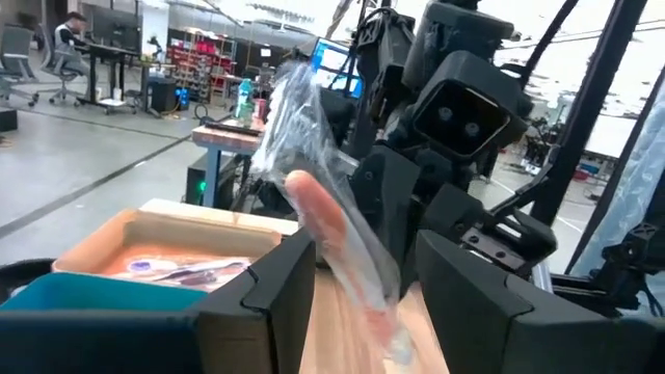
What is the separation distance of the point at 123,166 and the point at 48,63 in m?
2.850

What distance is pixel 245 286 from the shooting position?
2.66 inches

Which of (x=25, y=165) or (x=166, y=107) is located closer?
(x=25, y=165)

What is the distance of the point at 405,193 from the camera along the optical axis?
189 millimetres

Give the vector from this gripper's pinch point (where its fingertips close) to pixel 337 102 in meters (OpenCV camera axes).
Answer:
(-0.009, -0.072, 0.093)

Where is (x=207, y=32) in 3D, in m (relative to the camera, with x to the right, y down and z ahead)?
(-1.948, -2.410, 5.119)

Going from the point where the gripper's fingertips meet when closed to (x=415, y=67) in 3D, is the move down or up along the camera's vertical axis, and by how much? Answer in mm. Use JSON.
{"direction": "up", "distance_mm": 113}

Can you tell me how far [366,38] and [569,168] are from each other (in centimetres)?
42.3

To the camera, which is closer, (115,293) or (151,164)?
(115,293)

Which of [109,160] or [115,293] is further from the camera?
[109,160]

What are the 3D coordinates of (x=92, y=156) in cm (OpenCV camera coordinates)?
(-247.7, -34.6, 341.9)

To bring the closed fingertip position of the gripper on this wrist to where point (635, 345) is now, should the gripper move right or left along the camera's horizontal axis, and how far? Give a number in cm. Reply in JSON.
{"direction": "right", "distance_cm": 2.3}

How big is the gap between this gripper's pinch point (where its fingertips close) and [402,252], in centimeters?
6.9

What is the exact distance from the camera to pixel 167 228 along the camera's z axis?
56.7cm

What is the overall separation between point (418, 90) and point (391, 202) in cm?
11.6

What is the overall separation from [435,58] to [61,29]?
6101 millimetres

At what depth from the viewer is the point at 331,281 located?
591 mm

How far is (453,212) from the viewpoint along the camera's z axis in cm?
19.0

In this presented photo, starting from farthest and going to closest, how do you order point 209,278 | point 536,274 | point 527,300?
1. point 536,274
2. point 209,278
3. point 527,300

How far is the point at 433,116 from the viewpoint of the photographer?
0.665 feet

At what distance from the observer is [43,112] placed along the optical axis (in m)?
4.433

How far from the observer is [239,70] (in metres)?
5.248

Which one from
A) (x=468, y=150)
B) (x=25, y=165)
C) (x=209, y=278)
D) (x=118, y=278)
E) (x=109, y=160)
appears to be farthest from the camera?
(x=109, y=160)

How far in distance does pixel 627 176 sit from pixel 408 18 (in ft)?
6.839

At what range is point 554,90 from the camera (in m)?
3.829

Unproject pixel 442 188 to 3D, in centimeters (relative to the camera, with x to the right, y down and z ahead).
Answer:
(6.2, -0.1, 19.3)

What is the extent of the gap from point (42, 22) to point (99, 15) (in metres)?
0.703
